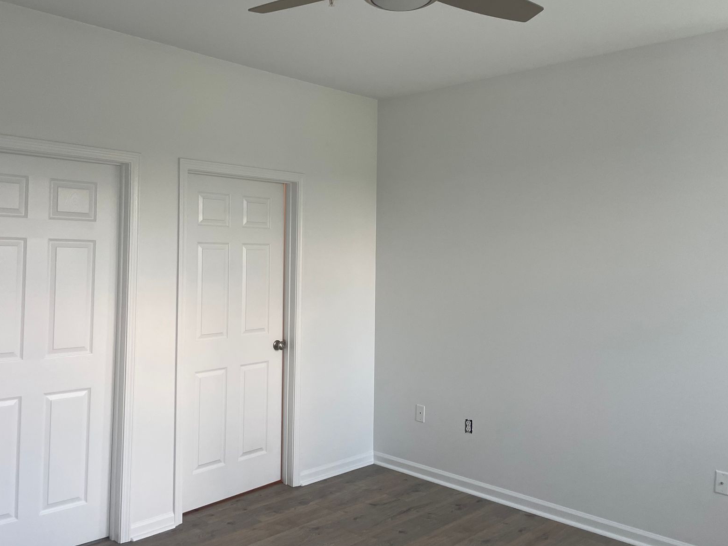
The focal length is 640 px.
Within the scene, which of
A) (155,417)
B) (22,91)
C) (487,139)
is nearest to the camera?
(22,91)

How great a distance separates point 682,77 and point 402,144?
1836mm

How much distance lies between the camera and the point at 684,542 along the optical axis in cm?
329

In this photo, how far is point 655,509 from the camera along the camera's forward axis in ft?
11.1

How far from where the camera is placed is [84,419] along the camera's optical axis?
3.23 meters

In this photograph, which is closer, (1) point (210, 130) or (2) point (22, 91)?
(2) point (22, 91)

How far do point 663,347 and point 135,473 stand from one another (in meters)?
2.80

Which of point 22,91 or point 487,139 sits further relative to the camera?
point 487,139

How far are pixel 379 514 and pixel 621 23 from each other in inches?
115

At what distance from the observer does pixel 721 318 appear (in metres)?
3.19

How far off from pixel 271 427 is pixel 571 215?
2267 millimetres

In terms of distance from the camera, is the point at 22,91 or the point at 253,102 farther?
the point at 253,102

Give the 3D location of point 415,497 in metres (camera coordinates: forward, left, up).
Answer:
(4.05, -0.32, -1.39)

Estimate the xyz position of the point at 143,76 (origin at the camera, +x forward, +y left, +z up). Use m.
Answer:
(3.32, 1.16, 1.03)

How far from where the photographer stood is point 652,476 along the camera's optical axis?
3.40 meters

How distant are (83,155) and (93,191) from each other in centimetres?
20

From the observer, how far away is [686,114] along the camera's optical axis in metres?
3.27

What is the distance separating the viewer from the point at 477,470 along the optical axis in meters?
4.13

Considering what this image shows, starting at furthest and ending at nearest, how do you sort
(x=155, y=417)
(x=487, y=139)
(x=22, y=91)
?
(x=487, y=139), (x=155, y=417), (x=22, y=91)

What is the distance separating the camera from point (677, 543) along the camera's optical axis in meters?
3.31

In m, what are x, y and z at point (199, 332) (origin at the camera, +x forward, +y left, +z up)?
(3.76, 0.96, -0.35)

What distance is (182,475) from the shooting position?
3608mm

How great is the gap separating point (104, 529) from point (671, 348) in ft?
10.0
